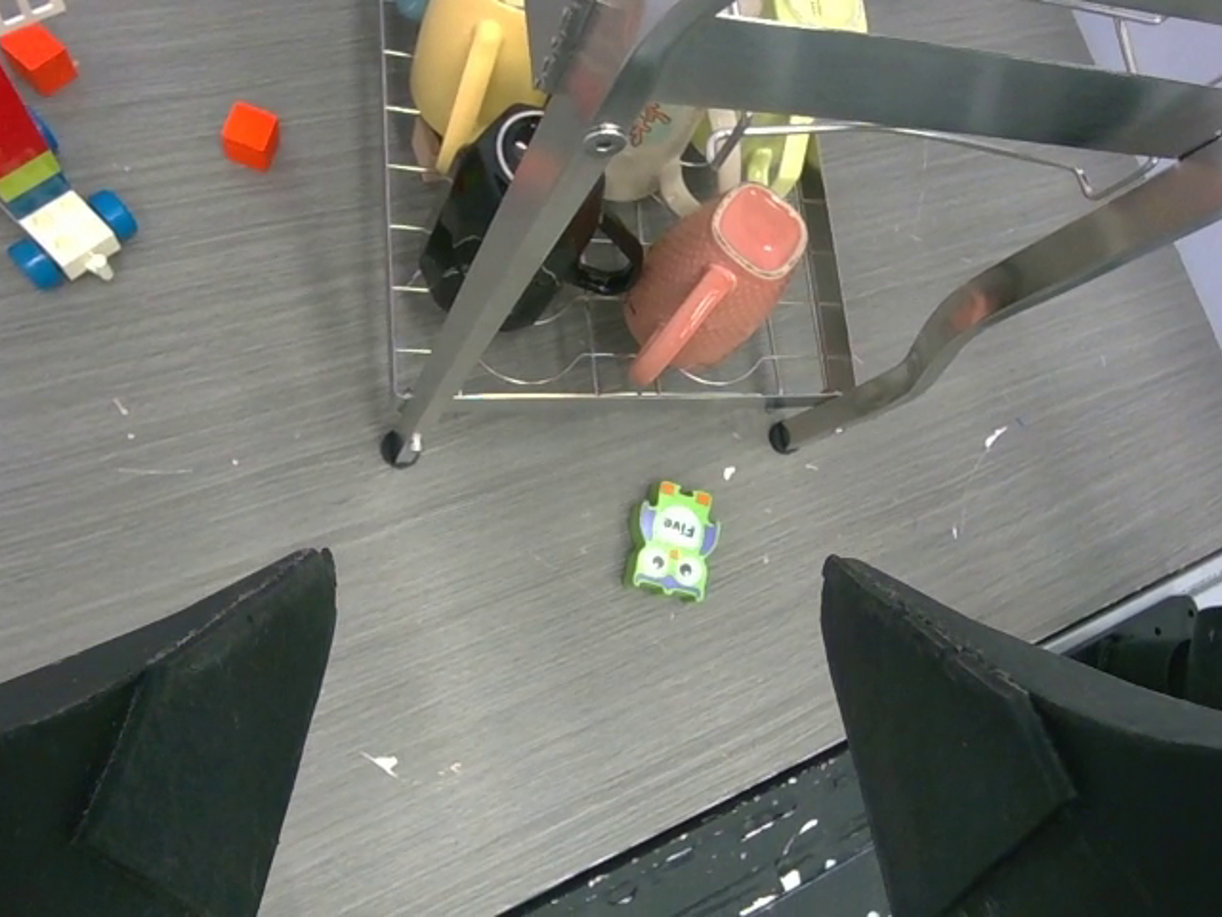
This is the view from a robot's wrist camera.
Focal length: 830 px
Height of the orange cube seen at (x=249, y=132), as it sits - 1.1 inches
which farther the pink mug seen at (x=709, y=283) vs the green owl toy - the green owl toy
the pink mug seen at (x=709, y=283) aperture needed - 2.9 inches
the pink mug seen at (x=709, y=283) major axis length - 4.4 inches
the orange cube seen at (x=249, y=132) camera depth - 19.1 inches
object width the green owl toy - 2.0 inches
